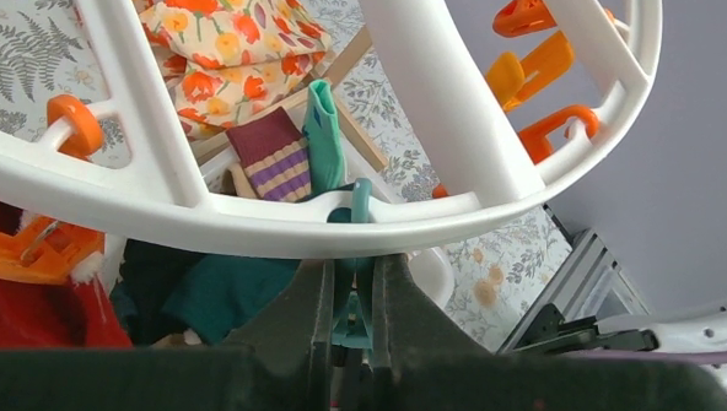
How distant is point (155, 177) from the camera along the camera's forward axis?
103 millimetres

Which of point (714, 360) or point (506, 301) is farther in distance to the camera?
point (506, 301)

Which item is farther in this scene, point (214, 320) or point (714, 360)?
point (214, 320)

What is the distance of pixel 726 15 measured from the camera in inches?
25.87

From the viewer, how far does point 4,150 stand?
9.1cm

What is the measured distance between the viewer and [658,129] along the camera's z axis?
0.780 meters

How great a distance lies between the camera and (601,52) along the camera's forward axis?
0.173 m

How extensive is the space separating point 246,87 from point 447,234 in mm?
547

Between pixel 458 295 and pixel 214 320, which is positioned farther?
pixel 458 295

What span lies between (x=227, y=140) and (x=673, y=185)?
0.680 metres

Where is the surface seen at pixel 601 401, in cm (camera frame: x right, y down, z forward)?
(1.5, 1.2, 3.3)

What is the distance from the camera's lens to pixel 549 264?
84.6 cm

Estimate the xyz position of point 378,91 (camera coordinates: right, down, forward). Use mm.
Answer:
(23, -173, 791)

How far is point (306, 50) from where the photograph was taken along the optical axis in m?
0.663

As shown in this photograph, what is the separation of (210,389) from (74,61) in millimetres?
629

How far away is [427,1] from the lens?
0.135 meters

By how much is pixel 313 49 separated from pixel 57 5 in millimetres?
296
